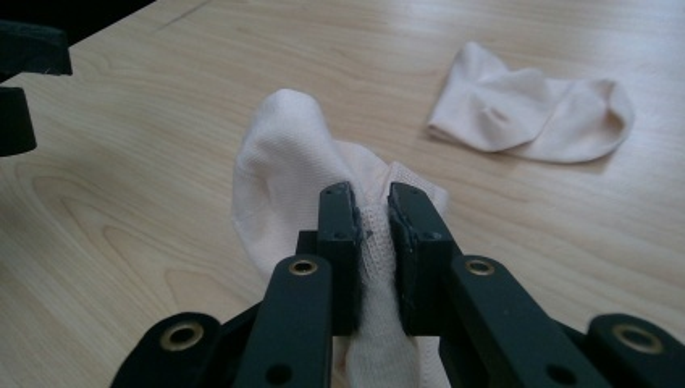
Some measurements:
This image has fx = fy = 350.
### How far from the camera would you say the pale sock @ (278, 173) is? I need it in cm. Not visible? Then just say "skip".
~10.0 centimetres

